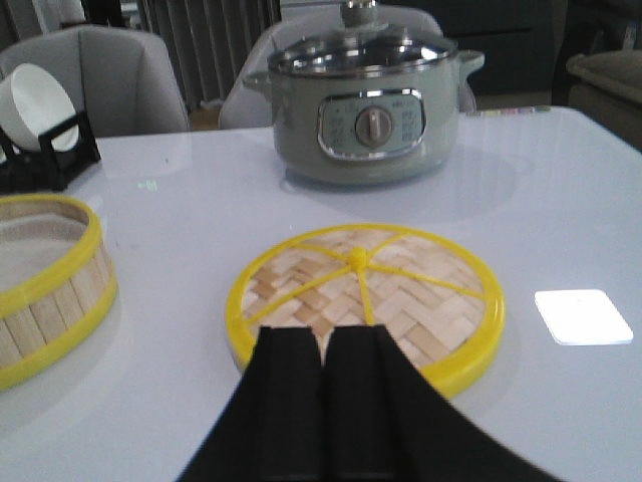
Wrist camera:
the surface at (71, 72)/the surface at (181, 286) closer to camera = surface at (181, 286)
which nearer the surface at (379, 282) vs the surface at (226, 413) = surface at (226, 413)
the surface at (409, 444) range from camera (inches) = 2.8
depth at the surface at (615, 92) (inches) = 53.6
